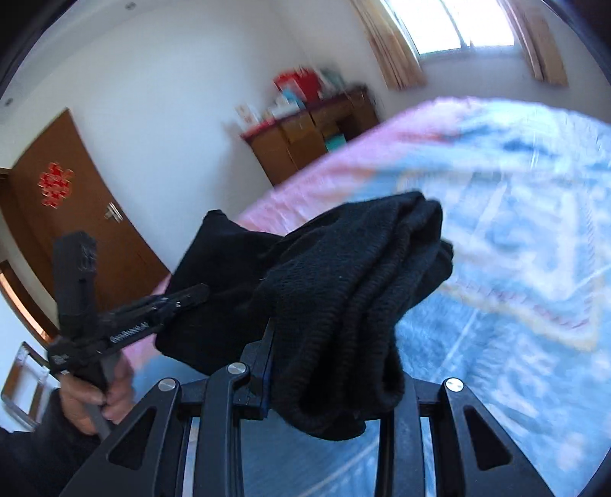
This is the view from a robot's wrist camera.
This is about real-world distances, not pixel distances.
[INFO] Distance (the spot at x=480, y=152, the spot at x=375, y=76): 2.066 m.
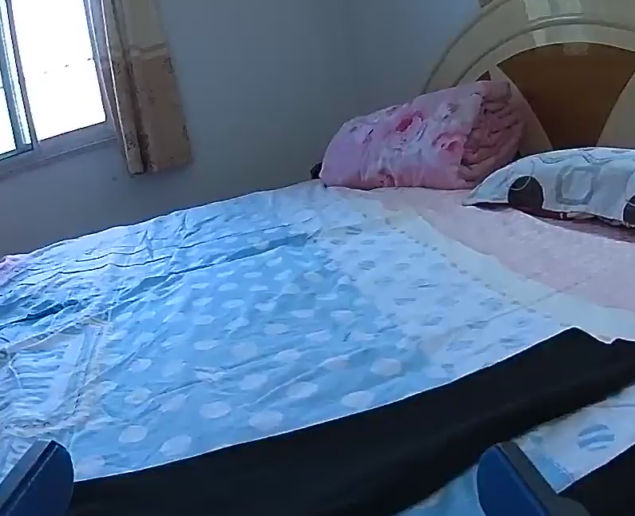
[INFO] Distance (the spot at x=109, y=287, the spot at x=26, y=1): 2.119 m.
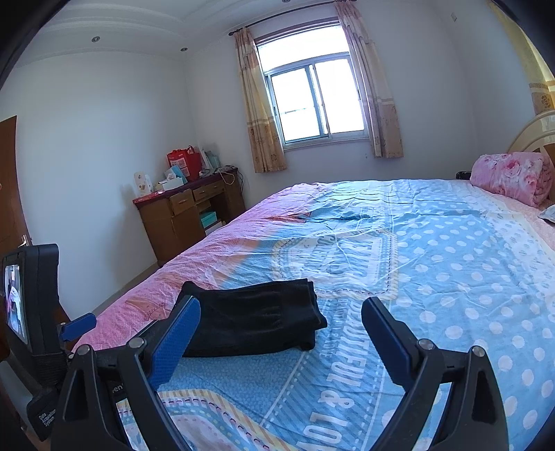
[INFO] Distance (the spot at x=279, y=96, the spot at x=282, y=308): 2.597 m.
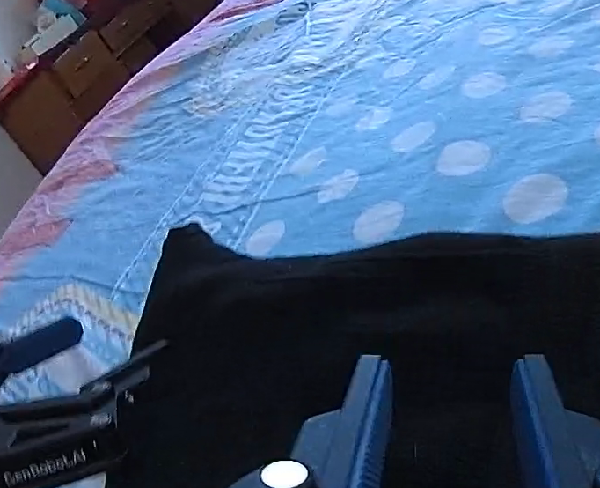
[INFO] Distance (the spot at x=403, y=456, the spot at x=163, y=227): 0.362 m.
